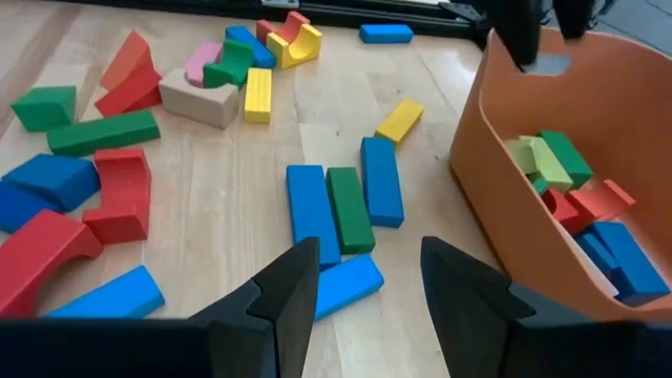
Seen from the camera, which direction should I sweep my arm to get from the yellow block located at <259, 75> over to the red block located at <55, 239>: left or right?

Left

Between the small green block located at <43, 109> and the yellow block located at <259, 75>, which has the smaller pixel column number, counting from the image's left edge: the yellow block located at <259, 75> or the small green block located at <43, 109>?

The small green block

Where should a robot be, right or left of the small green block located at <43, 109>, to pull it away from the side edge of the picture it's nearest?

Right

